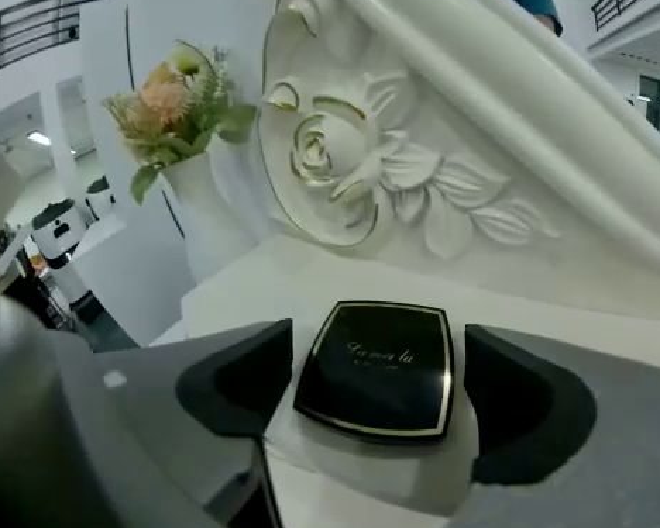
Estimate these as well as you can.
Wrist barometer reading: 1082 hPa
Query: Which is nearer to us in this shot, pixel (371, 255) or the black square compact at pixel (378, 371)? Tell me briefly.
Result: The black square compact at pixel (378, 371) is nearer.
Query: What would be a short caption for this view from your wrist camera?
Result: Gripper reaching for a black compact
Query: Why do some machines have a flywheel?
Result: A flywheel stores rotational energy and helps keep the machine's speed steady.
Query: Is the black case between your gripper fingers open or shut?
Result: The black case is shut.
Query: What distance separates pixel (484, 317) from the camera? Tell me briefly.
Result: 0.11 m or so.
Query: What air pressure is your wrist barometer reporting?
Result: 1082 hPa
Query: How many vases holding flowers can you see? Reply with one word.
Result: One
